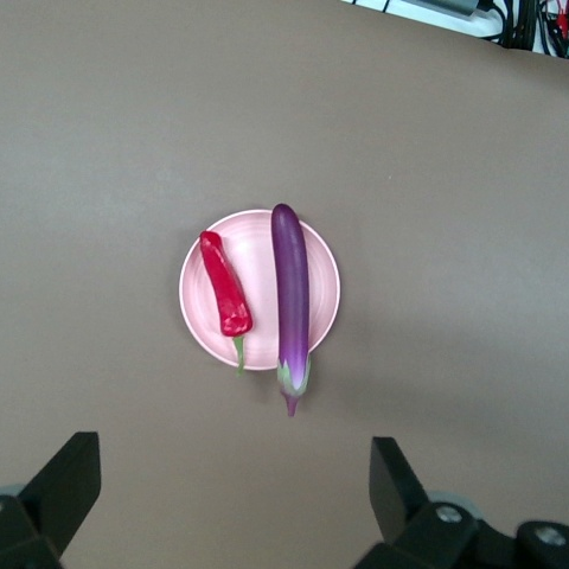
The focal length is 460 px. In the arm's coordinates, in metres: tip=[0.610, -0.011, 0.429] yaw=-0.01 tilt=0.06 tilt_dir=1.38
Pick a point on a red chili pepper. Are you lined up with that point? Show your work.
Red chili pepper: at (235, 317)
Where the gripper would land: (253, 328)
Error right in the image ≈ -0.021 m
Error up in the image ≈ 0.019 m
Image right, in the arm's axes = (cos(yaw), sin(yaw)) = (cos(-0.01), sin(-0.01)) = (1.000, -0.010)
Image up, in the arm's axes = (-sin(yaw), cos(yaw)) = (0.010, 1.000)
Move = error right × image right + error up × image up = -0.021 × (1.000, -0.010) + 0.019 × (0.010, 1.000) = (-0.021, 0.019) m
Target = tip + move = (0.610, -0.011) + (-0.021, 0.019) = (0.589, 0.008) m
Distance to move = √((-0.021)² + 0.019²) = 0.028 m
Lined up (within 0.02 m)? 0.028 ≥ 0.02, so no
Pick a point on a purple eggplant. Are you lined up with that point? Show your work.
Purple eggplant: at (291, 260)
Where the gripper would land: (253, 328)
Error right in the image ≈ 0.046 m
Error up in the image ≈ 0.085 m
Image right, in the arm's axes = (cos(yaw), sin(yaw)) = (cos(-0.01), sin(-0.01)) = (1.000, -0.010)
Image up, in the arm's axes = (-sin(yaw), cos(yaw)) = (0.010, 1.000)
Move = error right × image right + error up × image up = 0.046 × (1.000, -0.010) + 0.085 × (0.010, 1.000) = (0.047, 0.085) m
Target = tip + move = (0.610, -0.011) + (0.047, 0.085) = (0.657, 0.074) m
Distance to move = √(0.047² + 0.085²) = 0.097 m
Lined up (within 0.02 m)? 0.097 ≥ 0.02, so no
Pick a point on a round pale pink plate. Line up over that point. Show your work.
Round pale pink plate: at (245, 230)
Where the gripper would land: (253, 328)
Error right in the image ≈ -0.007 m
Error up in the image ≈ 0.126 m
Image right, in the arm's axes = (cos(yaw), sin(yaw)) = (cos(-0.01), sin(-0.01)) = (1.000, -0.010)
Image up, in the arm's axes = (-sin(yaw), cos(yaw)) = (0.010, 1.000)
Move = error right × image right + error up × image up = -0.007 × (1.000, -0.010) + 0.126 × (0.010, 1.000) = (-0.006, 0.126) m
Target = tip + move = (0.610, -0.011) + (-0.006, 0.126) = (0.604, 0.115) m
Distance to move = √((-0.006)² + 0.126²) = 0.126 m
Lined up before moving (within 0.02 m)? 0.126 ≥ 0.02, so no
